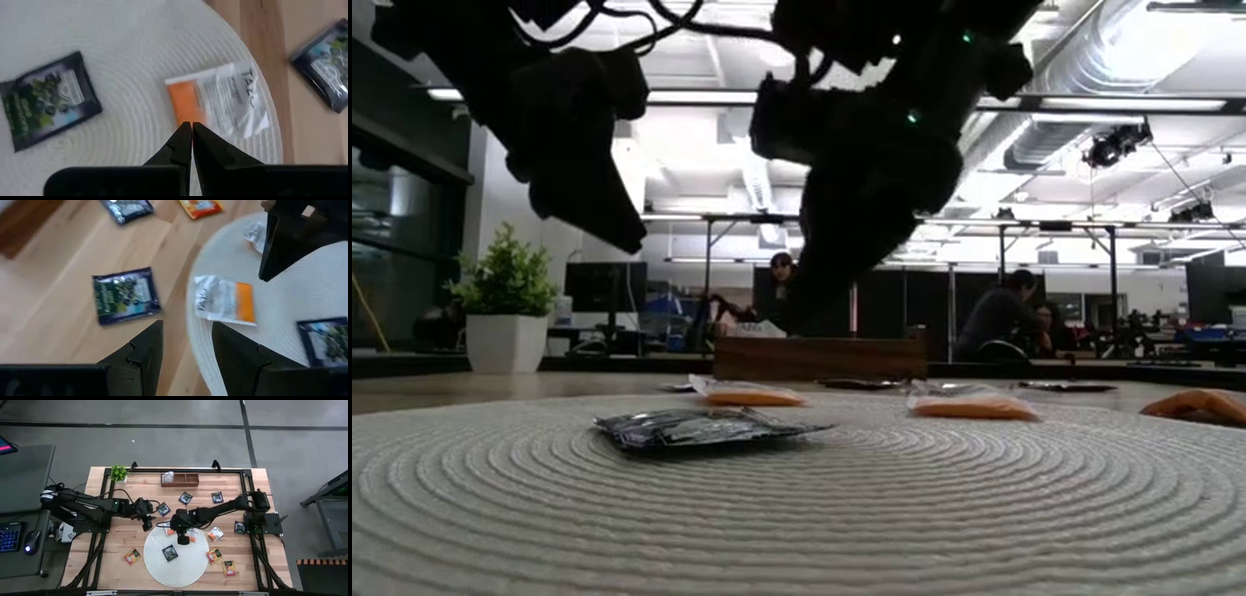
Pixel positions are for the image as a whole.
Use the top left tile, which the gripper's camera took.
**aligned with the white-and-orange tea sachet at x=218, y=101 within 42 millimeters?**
Yep

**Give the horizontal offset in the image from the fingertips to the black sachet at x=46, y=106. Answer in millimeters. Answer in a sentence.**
I'd say 121 millimeters to the left.

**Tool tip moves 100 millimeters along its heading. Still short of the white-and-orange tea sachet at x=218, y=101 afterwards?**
Nope

